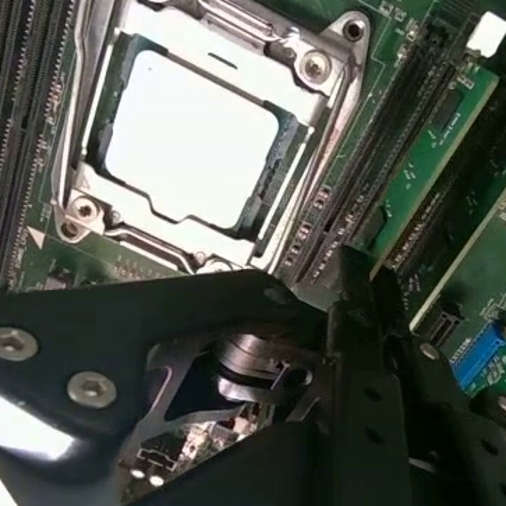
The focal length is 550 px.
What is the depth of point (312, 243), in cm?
17.6
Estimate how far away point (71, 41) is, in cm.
15.2
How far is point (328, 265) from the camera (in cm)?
17.5
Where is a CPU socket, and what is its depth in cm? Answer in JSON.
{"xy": [212, 109], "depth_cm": 15.4}
